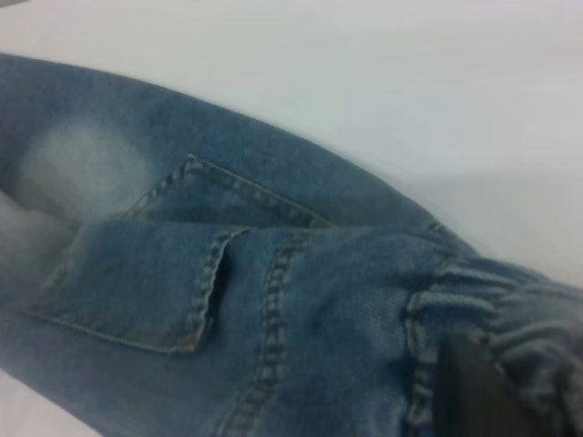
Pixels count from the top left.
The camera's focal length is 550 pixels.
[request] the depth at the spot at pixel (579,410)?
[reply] It's about 0.109 m away.
